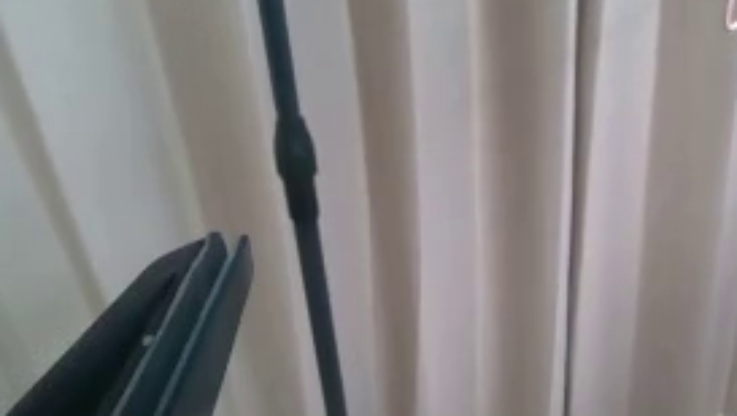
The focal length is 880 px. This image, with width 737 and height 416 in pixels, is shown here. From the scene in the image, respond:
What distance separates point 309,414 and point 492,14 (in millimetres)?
667

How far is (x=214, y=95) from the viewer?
1.059 metres

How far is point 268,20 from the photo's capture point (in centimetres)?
70.3

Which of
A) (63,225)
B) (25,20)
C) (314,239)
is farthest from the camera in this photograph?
(63,225)

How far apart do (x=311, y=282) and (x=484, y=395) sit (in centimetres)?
62.5

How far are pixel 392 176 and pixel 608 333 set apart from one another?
16.73 inches

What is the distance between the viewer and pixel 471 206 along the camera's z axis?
117.2 cm

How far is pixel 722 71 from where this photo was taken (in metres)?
1.046

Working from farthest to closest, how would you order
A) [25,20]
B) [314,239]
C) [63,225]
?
1. [63,225]
2. [25,20]
3. [314,239]

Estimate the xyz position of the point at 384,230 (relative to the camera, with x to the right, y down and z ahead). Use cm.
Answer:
(2.4, 3.1, 118.5)

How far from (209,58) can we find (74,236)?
0.312m

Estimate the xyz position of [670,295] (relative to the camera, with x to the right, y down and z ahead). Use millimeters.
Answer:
(447, 128, 1261)

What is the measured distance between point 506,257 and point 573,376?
0.239m

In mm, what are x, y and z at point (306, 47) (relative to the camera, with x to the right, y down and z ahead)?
(-65, -177, 1027)

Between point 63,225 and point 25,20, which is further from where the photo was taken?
point 63,225

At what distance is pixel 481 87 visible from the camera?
3.538 ft

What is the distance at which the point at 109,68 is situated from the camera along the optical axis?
1037 mm

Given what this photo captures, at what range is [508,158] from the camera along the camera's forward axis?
1.116 m

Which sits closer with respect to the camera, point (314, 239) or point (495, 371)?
point (314, 239)

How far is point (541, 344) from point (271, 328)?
1.261ft

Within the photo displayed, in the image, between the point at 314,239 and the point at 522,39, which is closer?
the point at 314,239

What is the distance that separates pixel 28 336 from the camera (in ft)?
4.236

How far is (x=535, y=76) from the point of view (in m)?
1.040
